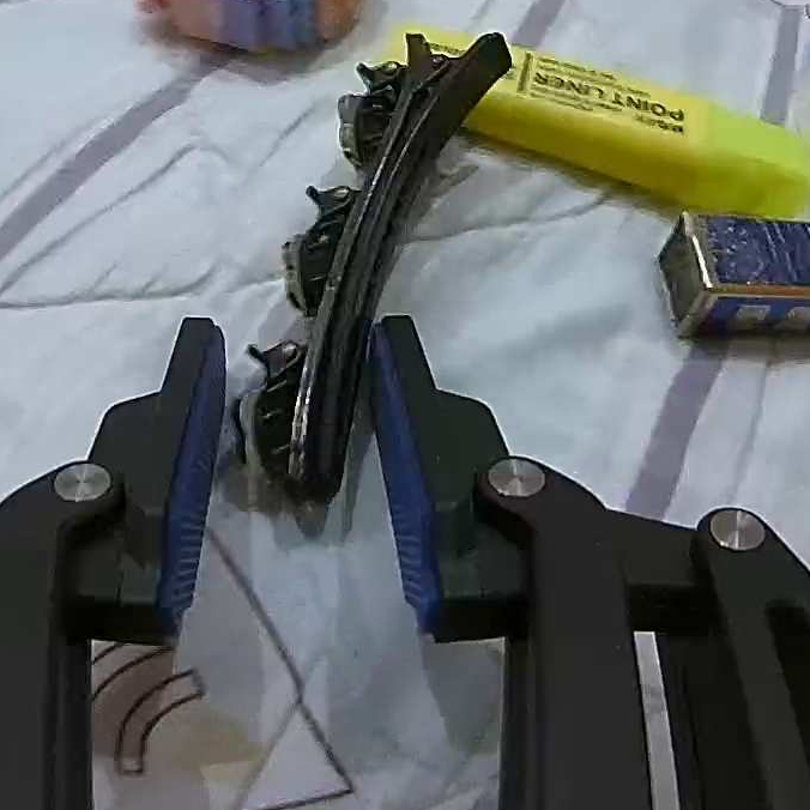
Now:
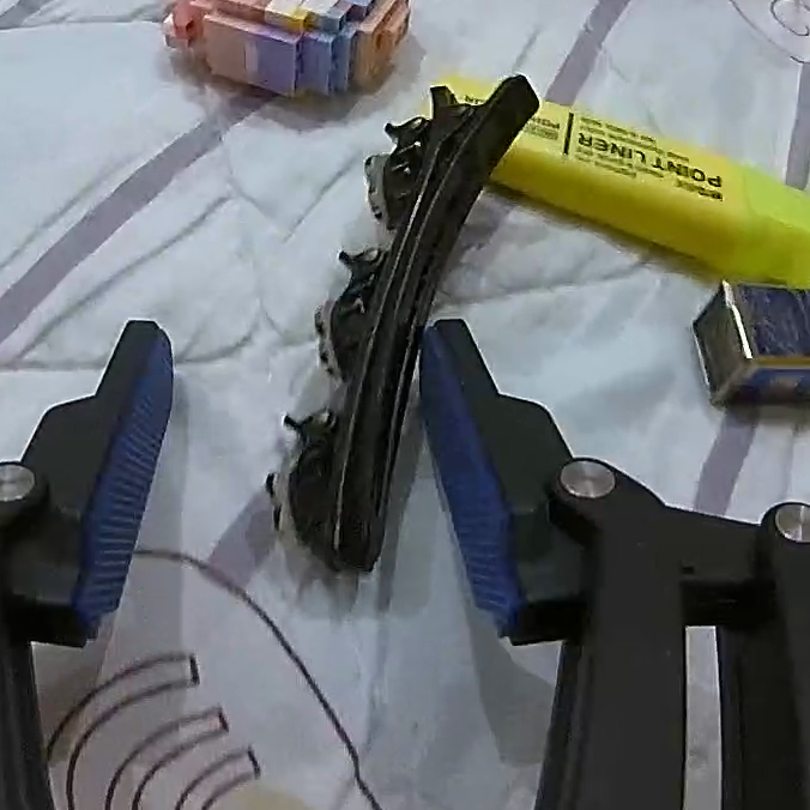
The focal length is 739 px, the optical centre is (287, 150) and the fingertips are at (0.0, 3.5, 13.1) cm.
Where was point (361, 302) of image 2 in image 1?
[328, 239]
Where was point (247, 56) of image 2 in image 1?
[212, 16]
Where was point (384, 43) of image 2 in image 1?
out of view
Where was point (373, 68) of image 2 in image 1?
[334, 21]
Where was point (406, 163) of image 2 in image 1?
[378, 107]
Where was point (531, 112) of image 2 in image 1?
[505, 65]
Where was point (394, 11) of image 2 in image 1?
out of view
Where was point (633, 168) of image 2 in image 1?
[589, 104]
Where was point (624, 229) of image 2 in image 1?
[582, 165]
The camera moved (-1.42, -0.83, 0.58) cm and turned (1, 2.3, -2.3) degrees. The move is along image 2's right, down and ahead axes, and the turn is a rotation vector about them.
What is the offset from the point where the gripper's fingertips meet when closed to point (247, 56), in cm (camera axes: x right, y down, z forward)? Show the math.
Same point in image 1: (212, 16)
Lens distortion: small
Without the rotation = (212, 16) rotated by (-1, -2.3, 2.3) degrees = (187, 25)
Disparity in x = 187 - 247 = -60 px
Pixels from centre = 187 - 287 = -100 px
Depth = (focal length * move right - pixels from centre * move ahead) / disparity = (739 * (-1.42) - (-100) * 0.58) / (-60) = (-1049.38 - (-58)) / (-60) = -991.38 / (-60) = 16.5 cm
Right of the camera = (x - centre x) * depth / focal length = (247 - 287) * 16.5 / 739 = -0.9 cm
Down from the camera = (y - centre y) * depth / focal length = (56 - 150) * 16.5 / 739 = -2.1 cm
Offset = (right, down, depth) - fingertips = (-0.9, -2.1, 16.5) - (0.0, 3.5, 13.1) = (-0.9, -5.6, 3.4) cm
Between the fingers? no
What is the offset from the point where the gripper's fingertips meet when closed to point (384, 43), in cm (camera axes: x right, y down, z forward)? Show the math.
Same point in image 1: out of view, so can't triangulate
Depth ≈ 17.0 cm
Right of the camera = (x - centre x) * depth / focal length = (384 - 287) * 17.0 / 739 = 2.2 cm
Down from the camera = (y - centre y) * depth / focal length = (43 - 150) * 17.0 / 739 = -2.5 cm
Offset = (right, down, depth) - fingertips = (2.2, -2.5, 17.0) - (0.0, 3.5, 13.1) = (2.2, -6.0, 3.9) cm
Between the fingers? no
